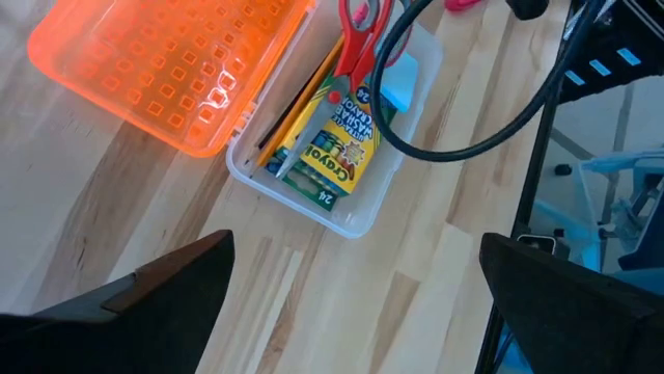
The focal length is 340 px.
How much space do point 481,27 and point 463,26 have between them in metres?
0.031

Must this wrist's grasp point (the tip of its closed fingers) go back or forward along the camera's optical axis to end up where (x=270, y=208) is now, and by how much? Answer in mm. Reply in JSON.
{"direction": "forward", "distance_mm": 184}

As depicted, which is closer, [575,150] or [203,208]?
[203,208]

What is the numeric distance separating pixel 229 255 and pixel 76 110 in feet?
0.751

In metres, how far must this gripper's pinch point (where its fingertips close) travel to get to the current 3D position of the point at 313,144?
0.181

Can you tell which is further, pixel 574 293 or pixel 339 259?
pixel 339 259

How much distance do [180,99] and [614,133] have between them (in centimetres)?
246.4

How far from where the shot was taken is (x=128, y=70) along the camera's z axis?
0.261m

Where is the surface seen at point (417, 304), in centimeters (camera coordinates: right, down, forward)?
(8.5, 11.6, 33.9)

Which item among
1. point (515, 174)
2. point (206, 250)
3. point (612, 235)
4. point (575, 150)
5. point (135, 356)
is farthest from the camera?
point (575, 150)

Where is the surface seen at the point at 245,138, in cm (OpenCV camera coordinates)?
(-7.5, -4.3, 28.5)

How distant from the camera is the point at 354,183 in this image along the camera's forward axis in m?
0.292

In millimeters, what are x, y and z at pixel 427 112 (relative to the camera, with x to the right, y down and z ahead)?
(103, -85, 368)

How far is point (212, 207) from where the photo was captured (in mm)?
276

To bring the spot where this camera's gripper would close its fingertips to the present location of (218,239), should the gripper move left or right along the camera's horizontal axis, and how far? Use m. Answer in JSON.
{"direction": "left", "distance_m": 0.043}

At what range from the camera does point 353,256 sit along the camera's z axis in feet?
1.043

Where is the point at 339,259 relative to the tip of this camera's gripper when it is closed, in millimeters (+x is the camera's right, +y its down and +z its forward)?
(-5, 45, 203)

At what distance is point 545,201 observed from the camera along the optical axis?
166.2 cm

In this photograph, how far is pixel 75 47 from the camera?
250mm

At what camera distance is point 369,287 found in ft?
1.054

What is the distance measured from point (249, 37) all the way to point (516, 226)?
1.173 ft

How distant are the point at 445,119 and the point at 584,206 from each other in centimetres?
168.1

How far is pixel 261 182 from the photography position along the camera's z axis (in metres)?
0.289

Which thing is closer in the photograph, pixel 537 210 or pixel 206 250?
pixel 206 250

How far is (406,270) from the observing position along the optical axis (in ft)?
1.109

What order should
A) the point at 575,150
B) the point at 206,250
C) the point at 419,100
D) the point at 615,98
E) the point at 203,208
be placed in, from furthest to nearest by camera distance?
the point at 615,98, the point at 575,150, the point at 419,100, the point at 203,208, the point at 206,250
